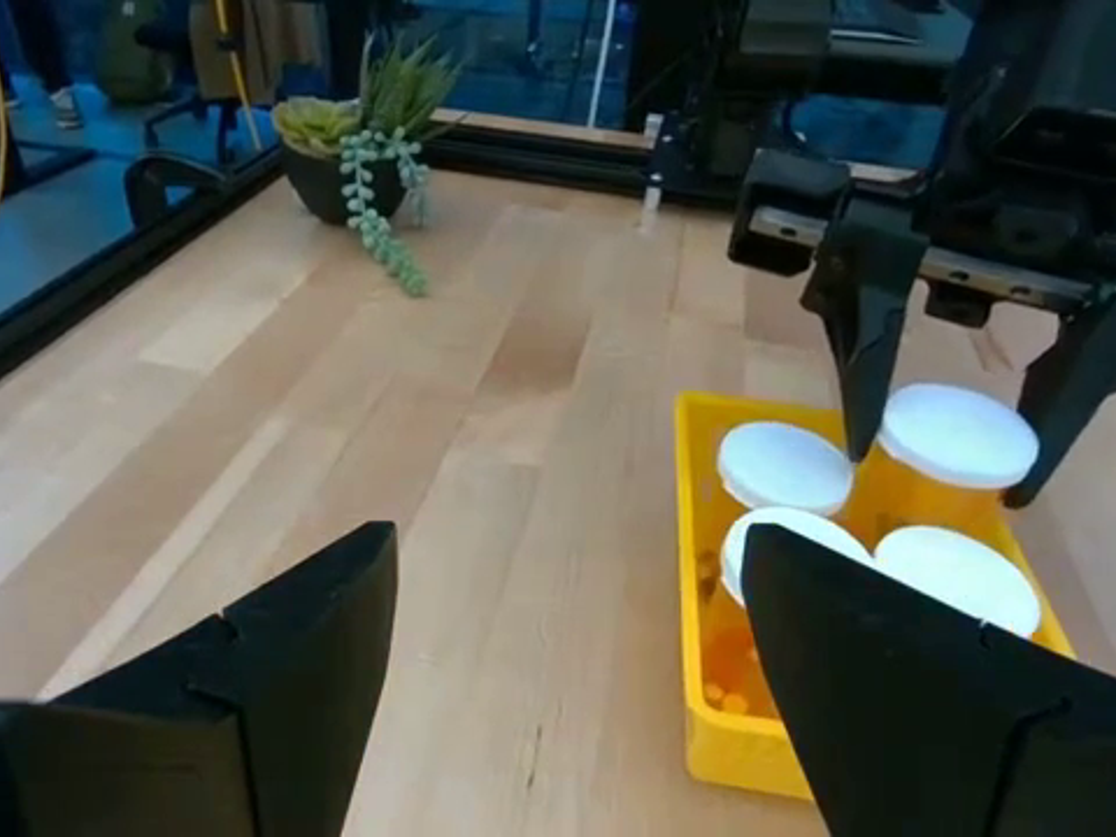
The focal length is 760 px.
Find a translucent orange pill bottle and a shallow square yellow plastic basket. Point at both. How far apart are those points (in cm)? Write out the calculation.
Translucent orange pill bottle: pixel (952, 454), depth ≈ 23.3 cm
Shallow square yellow plastic basket: pixel (740, 754), depth ≈ 22.2 cm
Difference across the image ≈ 11.3 cm
Depth difference = 23.3 − 22.2 = 1.1 cm
Total distance = √(difference across the image² + depth difference²) = √(11.3² + 1.1²) = 11.4 cm
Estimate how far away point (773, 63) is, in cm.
54.1
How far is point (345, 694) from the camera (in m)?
0.083
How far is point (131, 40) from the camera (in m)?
3.203
